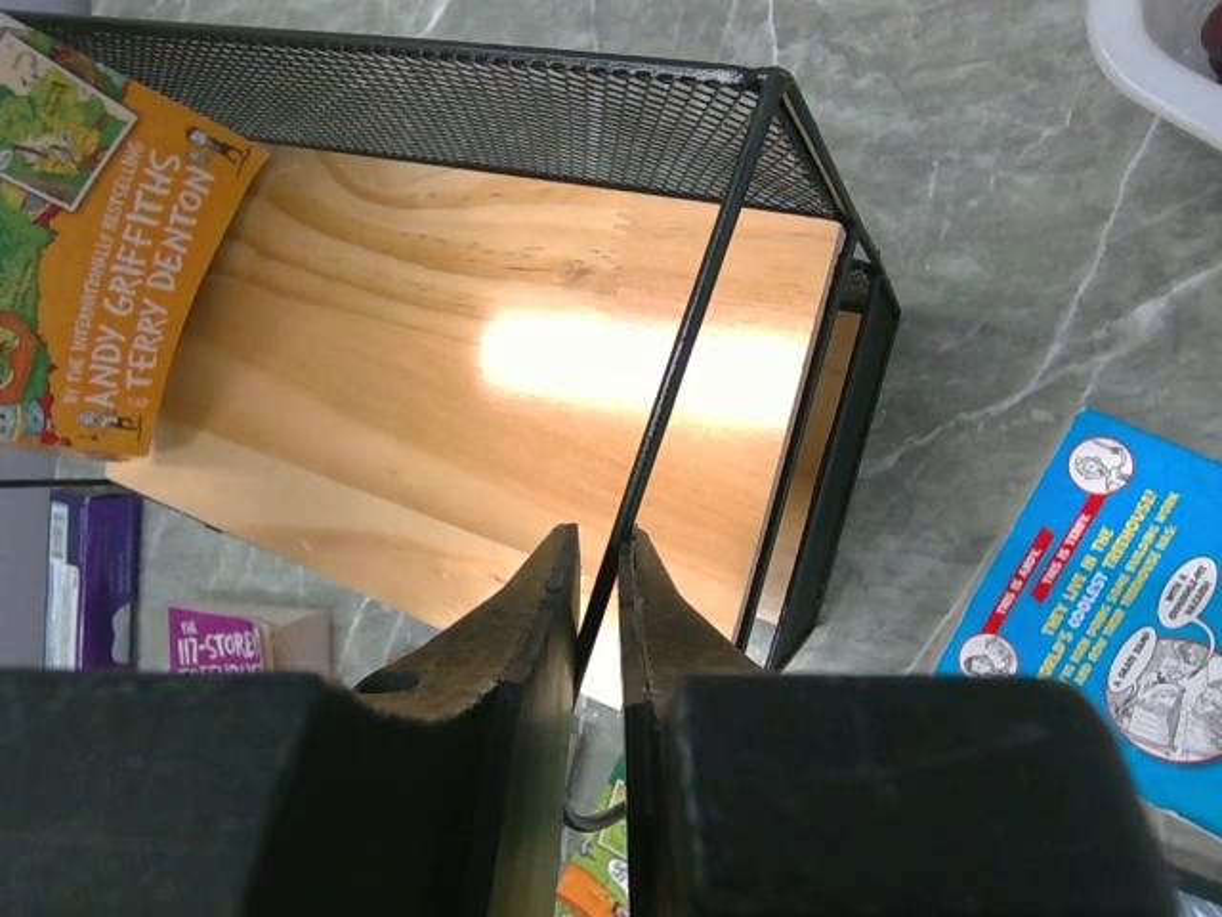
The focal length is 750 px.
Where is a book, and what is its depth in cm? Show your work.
Position in the image: (125, 186)
Opposite edges: (133, 83), (133, 453)
Size in the image = 453 - 83 = 370 px
True size ≈ 13.5 cm
Distance = focal length × true size / size in the image = 750 × 13.5 / 370 = 27.4 cm
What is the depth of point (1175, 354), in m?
0.307
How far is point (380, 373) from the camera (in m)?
0.260
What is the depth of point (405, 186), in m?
0.256
